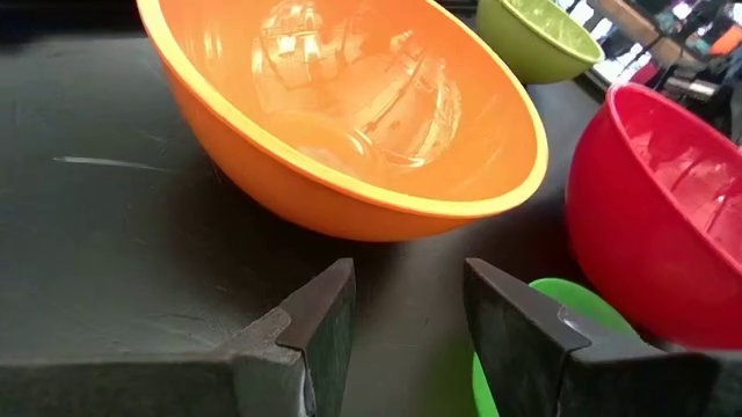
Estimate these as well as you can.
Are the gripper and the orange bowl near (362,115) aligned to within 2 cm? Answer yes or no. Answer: No.
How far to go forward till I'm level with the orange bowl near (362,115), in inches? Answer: 7.6 in.
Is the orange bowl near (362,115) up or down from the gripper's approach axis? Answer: Up.
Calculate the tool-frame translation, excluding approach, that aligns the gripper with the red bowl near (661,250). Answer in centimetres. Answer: Right: 16.5 cm, down: 4.4 cm.
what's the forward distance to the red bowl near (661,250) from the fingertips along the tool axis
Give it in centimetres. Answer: 11.0 cm.
